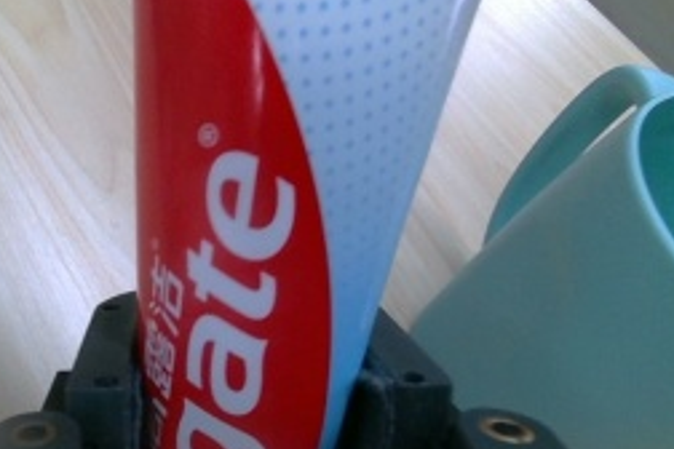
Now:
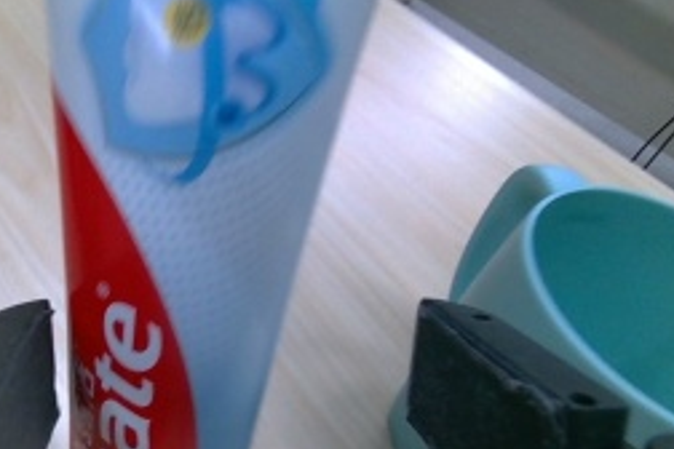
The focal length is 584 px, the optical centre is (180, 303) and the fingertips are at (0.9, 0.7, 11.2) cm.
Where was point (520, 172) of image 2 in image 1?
[607, 75]
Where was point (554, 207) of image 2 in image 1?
[659, 110]
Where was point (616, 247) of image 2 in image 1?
out of view
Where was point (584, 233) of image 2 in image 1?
out of view
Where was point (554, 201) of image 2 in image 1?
[660, 104]
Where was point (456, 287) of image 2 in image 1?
[498, 215]
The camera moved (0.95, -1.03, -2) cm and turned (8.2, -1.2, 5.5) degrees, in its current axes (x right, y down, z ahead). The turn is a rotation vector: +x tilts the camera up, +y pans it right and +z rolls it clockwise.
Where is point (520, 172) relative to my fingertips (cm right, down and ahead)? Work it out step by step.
In image 1: (607, 75)
Lens distortion: small
With the camera's turn undone = (607, 75) rotated by (-8.2, 1.2, -5.5) degrees = (585, 126)
Shift in x = 585 − 520 = 65 px
Pixels from centre = 585 − 180 = 405 px
Depth = (focal length × move right − pixels from centre × move ahead) / shift = (584 × 0.95 − 405 × (-2)) / 65 = (554.8 − (-810)) / 65 = 1364.8 / 65 = 21.0 cm
Right of the camera ≈ 12.4 cm
Down from the camera ≈ -4.8 cm
Offset = (right, down, depth) − fingertips = (12.4, -4.8, 21.0) − (0.9, 0.7, 11.2) = (11.5, -5.5, 9.8) cm
Would the fingertips close on that exact spot? no
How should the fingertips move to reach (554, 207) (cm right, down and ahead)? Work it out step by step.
In image 1: (659, 110)
Lens distortion: small
With the camera's turn undone = (659, 110) rotated by (-8.2, 1.2, -5.5) degrees = (643, 153)
Shift in x = 643 − 554 = 89 px
Pixels from centre = 643 − 180 = 463 px
Depth = (focal length × move right − pixels from centre × move ahead) / shift = (584 × 0.95 − 463 × (-2)) / 89 = (554.8 − (-926)) / 89 = 1480.8 / 89 = 16.6 cm
Right of the camera = (x − centre x) × depth / focal length = (554 − 180) × 16.6 / 584 = 10.6 cm
Down from the camera = (y − centre y) × depth / focal length = (207 − 303) × 16.6 / 584 = -2.7 cm
Offset = (right, down, depth) − fingertips = (10.6, -2.7, 16.6) − (0.9, 0.7, 11.2) = (9.7, -3.4, 5.4) cm
Would the fingertips close on that exact spot? no
